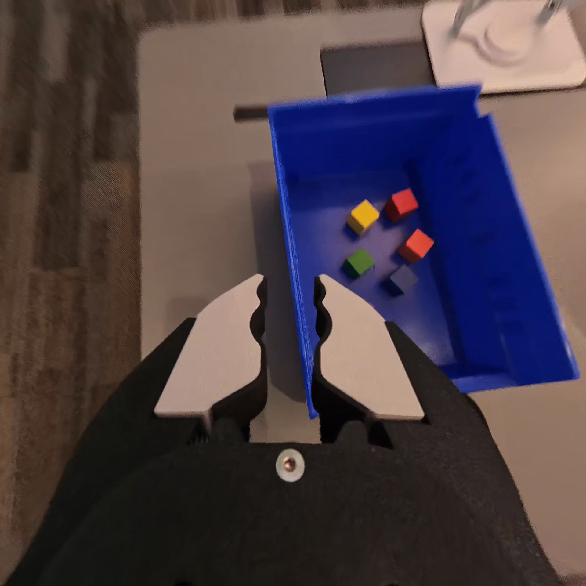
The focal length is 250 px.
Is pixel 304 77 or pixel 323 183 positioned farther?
pixel 304 77

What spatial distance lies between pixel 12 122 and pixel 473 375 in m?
2.04

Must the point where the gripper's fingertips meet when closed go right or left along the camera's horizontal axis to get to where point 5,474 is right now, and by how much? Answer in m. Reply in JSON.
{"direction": "left", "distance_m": 1.058}

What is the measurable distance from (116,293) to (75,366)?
321 mm

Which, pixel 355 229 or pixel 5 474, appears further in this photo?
pixel 5 474

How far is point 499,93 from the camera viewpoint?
363mm

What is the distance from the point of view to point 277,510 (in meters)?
0.04

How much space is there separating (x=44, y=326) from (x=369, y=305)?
139.8 centimetres

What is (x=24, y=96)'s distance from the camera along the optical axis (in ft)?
4.04

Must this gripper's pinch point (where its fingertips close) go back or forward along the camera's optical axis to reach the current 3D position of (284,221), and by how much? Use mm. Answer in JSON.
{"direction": "forward", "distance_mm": 60}

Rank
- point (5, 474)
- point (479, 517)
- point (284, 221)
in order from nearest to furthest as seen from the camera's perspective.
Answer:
point (479, 517) < point (284, 221) < point (5, 474)

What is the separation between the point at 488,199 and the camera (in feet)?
0.80

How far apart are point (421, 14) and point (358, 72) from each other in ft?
0.50

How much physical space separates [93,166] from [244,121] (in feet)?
4.04

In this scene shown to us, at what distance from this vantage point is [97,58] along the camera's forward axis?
1.27m

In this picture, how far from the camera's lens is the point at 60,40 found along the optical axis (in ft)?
4.27

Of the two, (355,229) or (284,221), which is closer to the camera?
(284,221)

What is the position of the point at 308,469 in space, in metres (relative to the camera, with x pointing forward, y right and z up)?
(0.049, 0.003, -0.035)

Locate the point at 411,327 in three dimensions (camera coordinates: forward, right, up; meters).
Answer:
(0.296, 0.143, -0.042)

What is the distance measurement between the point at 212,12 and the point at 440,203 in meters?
1.85

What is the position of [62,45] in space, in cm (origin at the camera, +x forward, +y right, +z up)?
(129.4, -121.2, 130.0)

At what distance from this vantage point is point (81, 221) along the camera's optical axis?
1102mm

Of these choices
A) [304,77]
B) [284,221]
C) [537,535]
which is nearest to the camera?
[284,221]

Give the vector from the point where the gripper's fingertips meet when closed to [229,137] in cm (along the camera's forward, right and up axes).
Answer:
(20.2, -8.8, 21.1)

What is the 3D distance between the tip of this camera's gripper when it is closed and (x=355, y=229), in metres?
0.20

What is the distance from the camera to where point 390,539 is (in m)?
0.04

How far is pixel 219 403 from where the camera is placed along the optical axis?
0.06m
